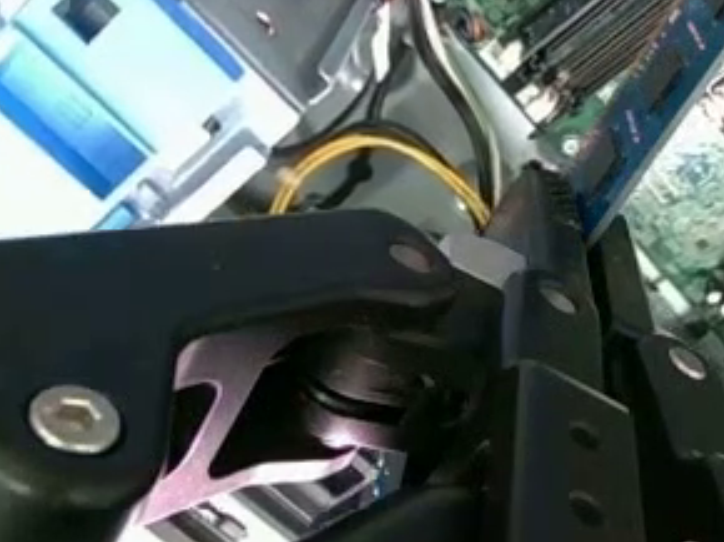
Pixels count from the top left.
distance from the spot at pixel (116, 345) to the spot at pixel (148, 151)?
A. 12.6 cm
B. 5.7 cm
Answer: A
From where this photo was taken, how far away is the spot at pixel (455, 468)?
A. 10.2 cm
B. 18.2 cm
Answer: A
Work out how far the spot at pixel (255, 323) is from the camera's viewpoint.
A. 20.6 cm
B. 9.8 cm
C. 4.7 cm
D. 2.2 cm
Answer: B
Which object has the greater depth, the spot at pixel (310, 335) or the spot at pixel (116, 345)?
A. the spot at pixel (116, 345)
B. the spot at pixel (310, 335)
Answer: B
